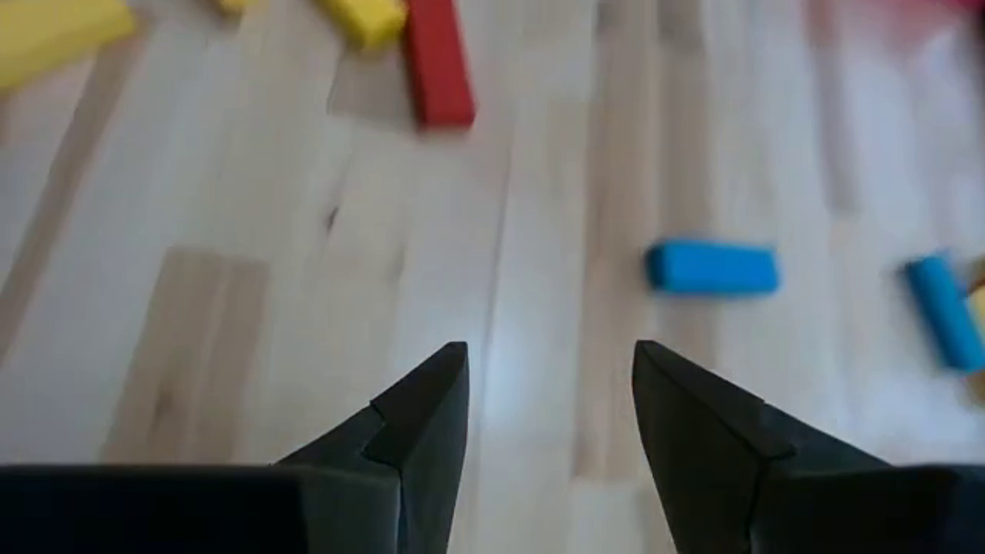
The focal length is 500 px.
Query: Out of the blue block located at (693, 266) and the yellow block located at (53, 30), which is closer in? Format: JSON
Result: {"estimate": "yellow block"}
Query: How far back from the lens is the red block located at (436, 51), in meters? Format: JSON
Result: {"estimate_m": 0.236}
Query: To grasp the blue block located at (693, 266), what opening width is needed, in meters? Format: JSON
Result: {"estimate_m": 0.027}
